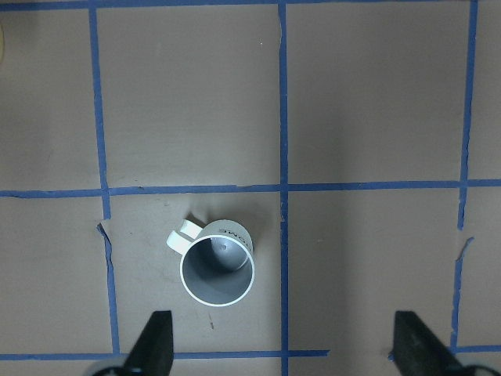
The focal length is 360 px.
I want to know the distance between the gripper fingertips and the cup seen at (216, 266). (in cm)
34.6 cm

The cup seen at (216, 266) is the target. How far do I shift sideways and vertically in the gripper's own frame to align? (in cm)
6.5 cm to the left; 8.6 cm down

